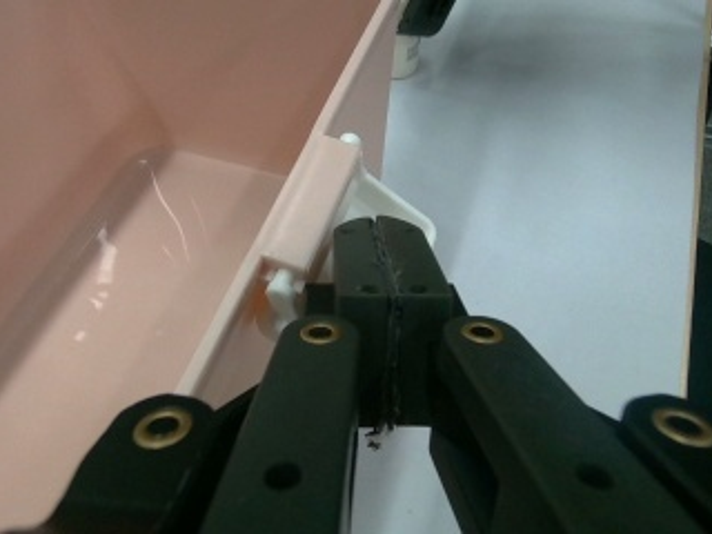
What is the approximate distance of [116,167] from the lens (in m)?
0.261

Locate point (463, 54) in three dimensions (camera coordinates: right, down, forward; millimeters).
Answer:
(71, -141, 321)

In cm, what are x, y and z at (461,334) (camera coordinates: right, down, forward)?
(1.7, 1.1, 7.8)

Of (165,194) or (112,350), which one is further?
(165,194)

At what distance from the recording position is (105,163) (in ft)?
0.841

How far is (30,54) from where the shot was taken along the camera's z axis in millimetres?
201

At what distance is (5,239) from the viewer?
212 millimetres

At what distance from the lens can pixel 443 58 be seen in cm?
31.9

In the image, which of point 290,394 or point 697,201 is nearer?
point 290,394

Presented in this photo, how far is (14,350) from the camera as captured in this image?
20.9 cm

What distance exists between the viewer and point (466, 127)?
0.933 feet

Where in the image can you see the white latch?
(408,212)

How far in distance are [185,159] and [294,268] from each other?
22.1 cm

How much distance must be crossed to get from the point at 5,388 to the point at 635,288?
28.4 cm

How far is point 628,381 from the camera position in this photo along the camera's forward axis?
0.205 m

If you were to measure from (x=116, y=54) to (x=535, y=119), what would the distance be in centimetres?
22.9

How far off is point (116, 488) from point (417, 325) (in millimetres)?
51

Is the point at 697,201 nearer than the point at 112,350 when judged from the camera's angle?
No
